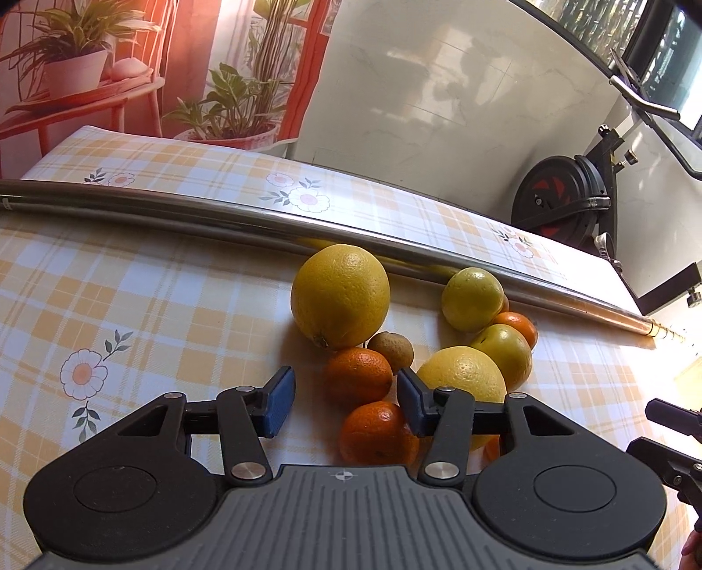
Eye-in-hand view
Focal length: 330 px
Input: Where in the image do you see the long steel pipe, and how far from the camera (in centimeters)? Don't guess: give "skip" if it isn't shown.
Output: (263,219), 21.7 cm
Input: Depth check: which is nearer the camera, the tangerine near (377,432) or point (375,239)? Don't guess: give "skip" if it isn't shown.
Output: Closer: the tangerine near (377,432)
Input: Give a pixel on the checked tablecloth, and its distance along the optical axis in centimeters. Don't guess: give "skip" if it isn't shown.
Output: (132,298), 17.3 cm
